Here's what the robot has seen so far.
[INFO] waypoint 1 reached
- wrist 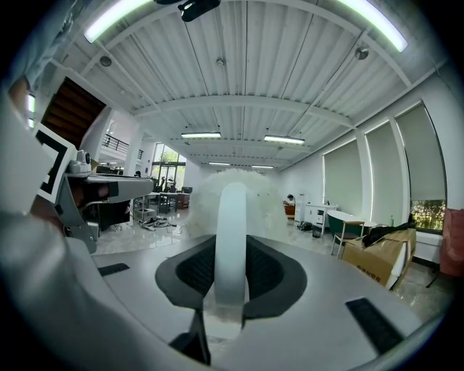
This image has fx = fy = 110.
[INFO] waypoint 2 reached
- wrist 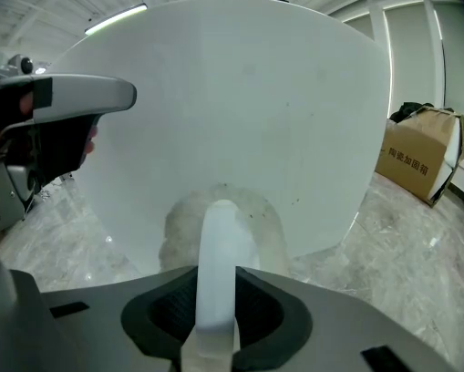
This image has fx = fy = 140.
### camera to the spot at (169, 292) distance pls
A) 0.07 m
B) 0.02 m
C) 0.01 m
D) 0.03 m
A)

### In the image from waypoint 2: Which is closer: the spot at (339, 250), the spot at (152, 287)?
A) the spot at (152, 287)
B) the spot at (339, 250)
A)

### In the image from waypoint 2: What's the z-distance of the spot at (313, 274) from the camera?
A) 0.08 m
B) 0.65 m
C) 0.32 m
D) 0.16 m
C)

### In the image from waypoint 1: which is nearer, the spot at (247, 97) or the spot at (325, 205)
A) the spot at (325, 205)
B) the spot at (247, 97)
B)

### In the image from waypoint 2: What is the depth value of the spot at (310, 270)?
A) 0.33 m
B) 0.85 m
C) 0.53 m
A)

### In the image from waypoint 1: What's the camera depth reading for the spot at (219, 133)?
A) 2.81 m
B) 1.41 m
A)

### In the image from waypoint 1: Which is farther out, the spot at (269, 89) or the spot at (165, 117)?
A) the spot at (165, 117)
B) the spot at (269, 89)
A)

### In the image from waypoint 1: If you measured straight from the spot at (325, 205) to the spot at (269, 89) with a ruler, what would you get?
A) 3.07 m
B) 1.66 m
A)

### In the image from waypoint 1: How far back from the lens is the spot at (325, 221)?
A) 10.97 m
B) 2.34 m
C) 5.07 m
B)

